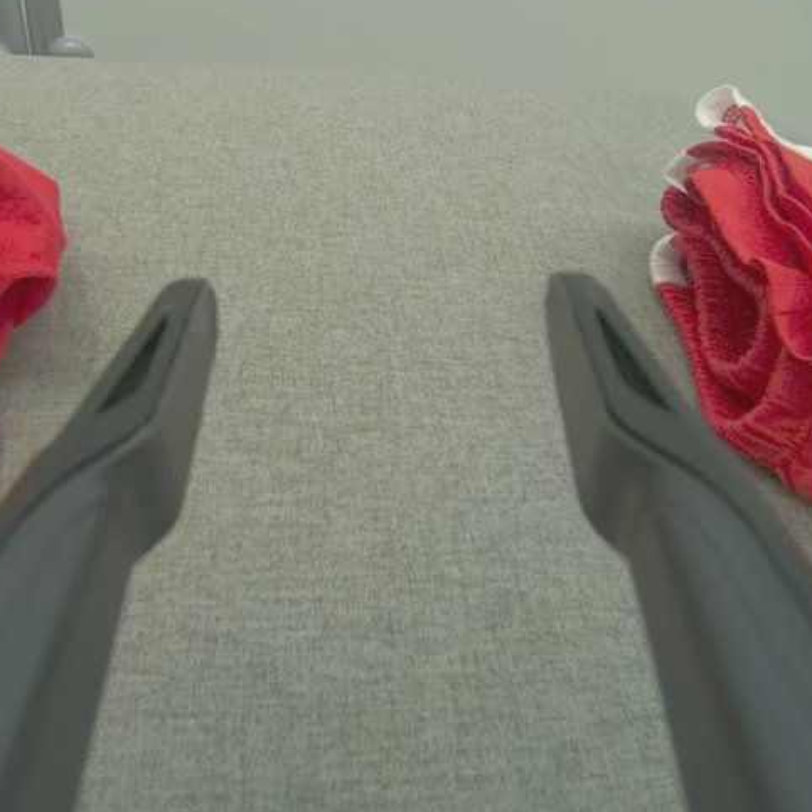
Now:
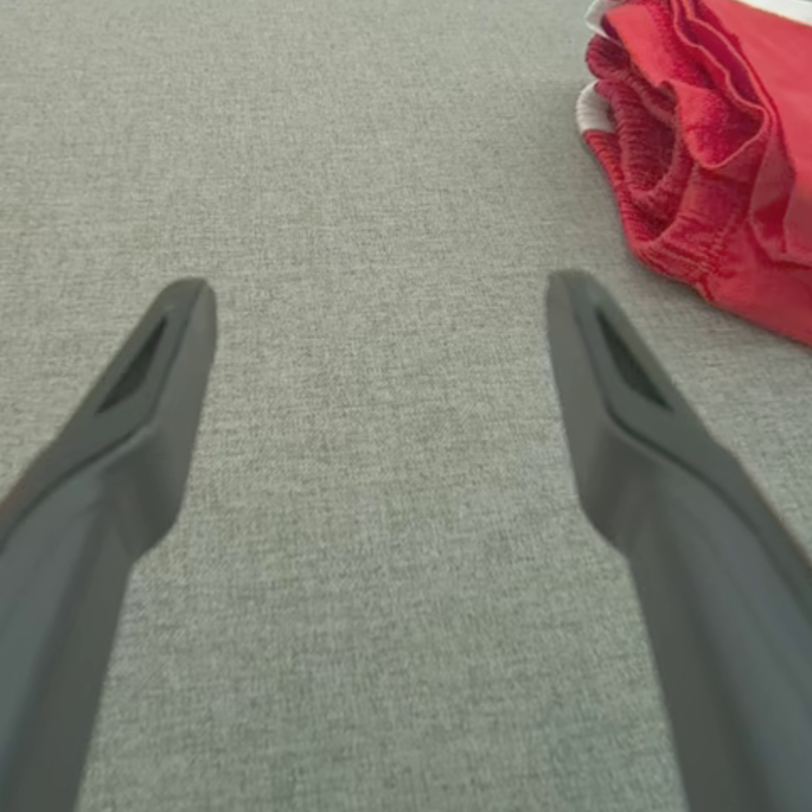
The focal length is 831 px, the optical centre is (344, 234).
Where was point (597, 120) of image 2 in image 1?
[671, 273]
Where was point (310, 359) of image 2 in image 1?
[378, 522]
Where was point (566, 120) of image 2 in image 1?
[638, 268]
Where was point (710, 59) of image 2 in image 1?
[802, 240]
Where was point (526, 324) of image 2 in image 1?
hidden
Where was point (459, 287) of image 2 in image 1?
[529, 450]
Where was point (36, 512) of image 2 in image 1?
on the gripper
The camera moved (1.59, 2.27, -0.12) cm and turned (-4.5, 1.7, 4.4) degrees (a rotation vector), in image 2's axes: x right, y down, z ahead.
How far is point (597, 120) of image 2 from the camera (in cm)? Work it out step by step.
In image 1: (671, 273)
Lens distortion: small
With the camera's turn undone = (671, 273) rotated by (4.5, -1.7, -4.4) degrees = (643, 184)
Disparity in y = 184 - 120 = 64 px
Pixels from centre = 184 - 234 = -50 px
Depth = (focal length * move down - pixels from centre * move ahead) / disparity = (831 * 2.27 - (-50) * (-0.12)) / 64 = (1886.37 - 6) / 64 = 1880.37 / 64 = 29.4 cm
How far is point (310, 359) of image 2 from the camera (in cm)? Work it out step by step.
In image 1: (378, 522)
Lens distortion: small
With the camera's turn undone = (378, 522) rotated by (4.5, -1.7, -4.4) degrees = (372, 448)
Disparity in y = 448 - 359 = 89 px
Pixels from centre = 448 - 234 = 214 px
Depth = (focal length * move down - pixels from centre * move ahead) / disparity = (831 * 2.27 - 214 * (-0.12)) / 89 = (1886.37 - (-25.68)) / 89 = 1912.05 / 89 = 21.5 cm
